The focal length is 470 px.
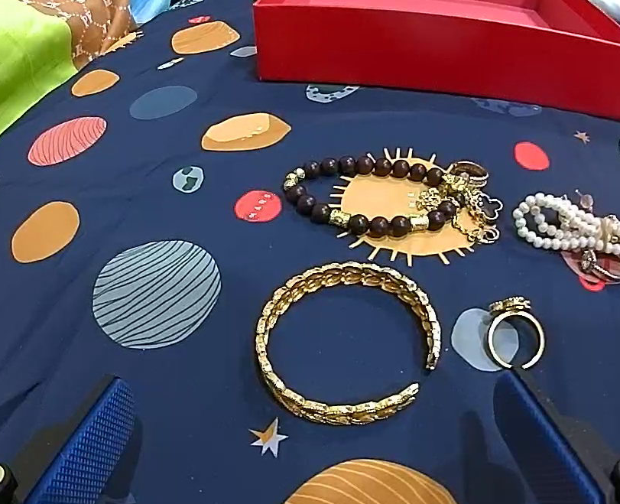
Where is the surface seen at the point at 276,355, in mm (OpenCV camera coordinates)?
(-11, 32, 145)

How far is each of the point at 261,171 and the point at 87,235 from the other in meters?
0.083

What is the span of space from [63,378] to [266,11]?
21.1cm

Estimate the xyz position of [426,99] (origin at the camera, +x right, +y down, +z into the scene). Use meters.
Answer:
(0.067, -0.087, 0.254)

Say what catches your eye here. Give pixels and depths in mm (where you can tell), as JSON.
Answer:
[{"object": "dark bead bracelet", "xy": [379, 203]}, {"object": "gold ring", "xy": [515, 335]}, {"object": "white pearl strand", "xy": [577, 225]}, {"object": "empty red box", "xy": [451, 53], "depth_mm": 239}, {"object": "gold cuff bangle", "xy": [347, 343]}]

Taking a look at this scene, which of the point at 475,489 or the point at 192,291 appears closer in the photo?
the point at 475,489

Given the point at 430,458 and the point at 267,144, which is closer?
the point at 430,458

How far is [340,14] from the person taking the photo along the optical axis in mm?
233

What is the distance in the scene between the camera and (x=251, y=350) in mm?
146

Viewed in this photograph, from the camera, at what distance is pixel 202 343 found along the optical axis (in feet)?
0.486

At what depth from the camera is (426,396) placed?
134 mm

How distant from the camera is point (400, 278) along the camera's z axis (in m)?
0.160

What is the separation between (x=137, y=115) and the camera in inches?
9.95

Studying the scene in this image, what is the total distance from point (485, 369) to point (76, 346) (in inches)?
5.36

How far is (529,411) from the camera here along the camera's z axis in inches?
3.71

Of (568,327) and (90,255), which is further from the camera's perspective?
(90,255)

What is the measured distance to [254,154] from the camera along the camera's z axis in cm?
22.0

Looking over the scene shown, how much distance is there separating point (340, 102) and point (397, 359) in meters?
0.162
